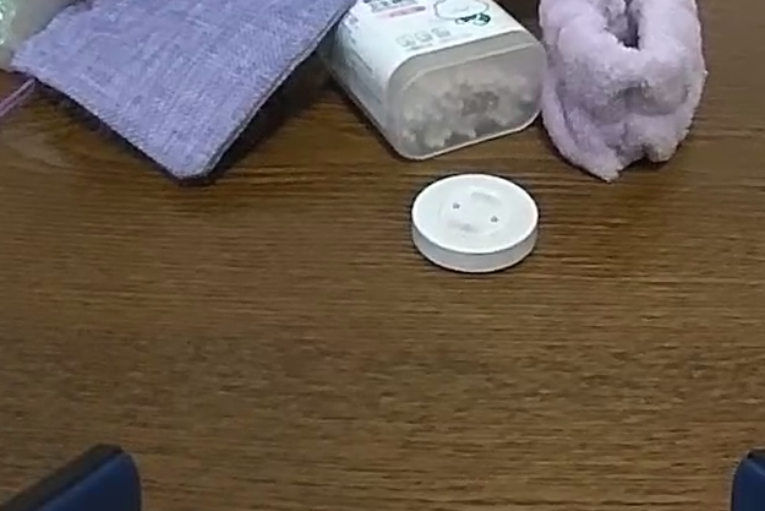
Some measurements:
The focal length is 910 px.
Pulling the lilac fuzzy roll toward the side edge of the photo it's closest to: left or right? Right
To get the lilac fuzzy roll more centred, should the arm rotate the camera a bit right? Yes
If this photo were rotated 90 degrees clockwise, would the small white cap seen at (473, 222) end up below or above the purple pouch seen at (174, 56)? Below
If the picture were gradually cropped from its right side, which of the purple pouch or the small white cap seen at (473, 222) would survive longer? The purple pouch
